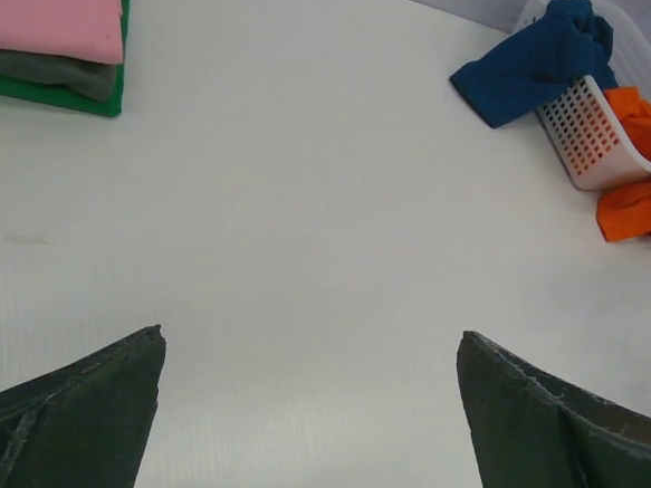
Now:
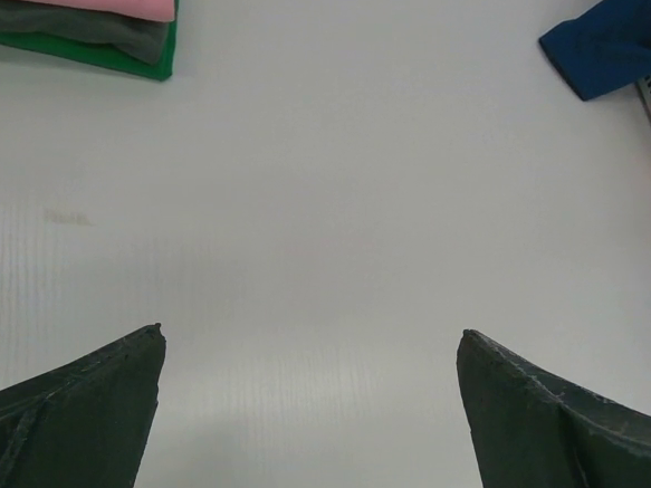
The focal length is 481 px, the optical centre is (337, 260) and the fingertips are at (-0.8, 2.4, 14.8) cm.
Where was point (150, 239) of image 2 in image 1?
[106, 260]
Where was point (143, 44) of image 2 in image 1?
[94, 83]
